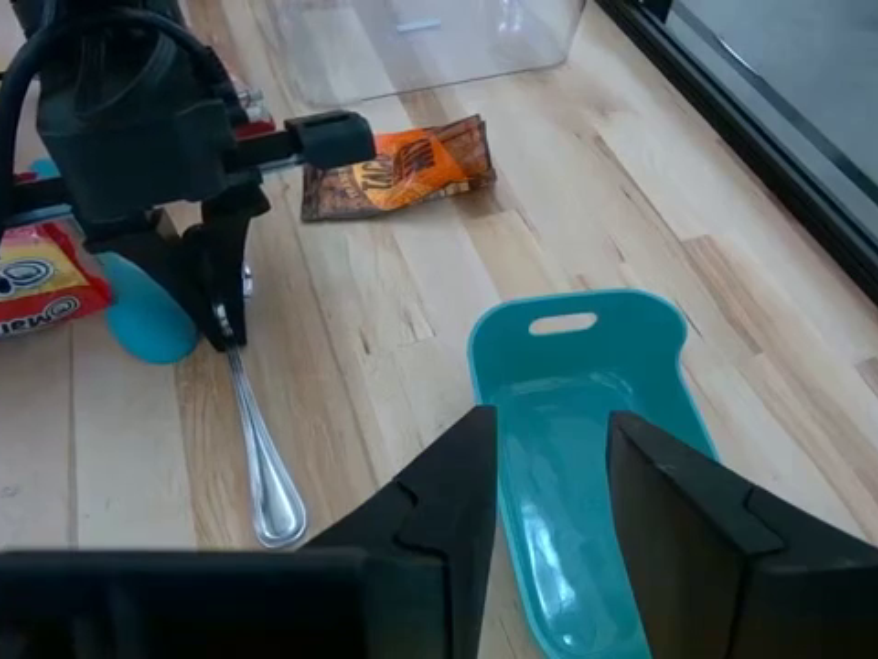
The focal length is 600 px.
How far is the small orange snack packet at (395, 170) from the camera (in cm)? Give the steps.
Real size ≈ 12.0 cm
Endpoints: (304, 194), (488, 146)
Size in the image = √((488 - 304)² + (194 - 146)²) = 190 px
Depth = focal length · real size / size in the image = 600 · 12.0 / 190 = 37.9 cm
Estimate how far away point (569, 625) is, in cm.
24.9
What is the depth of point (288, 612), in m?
0.035
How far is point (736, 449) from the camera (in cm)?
30.8
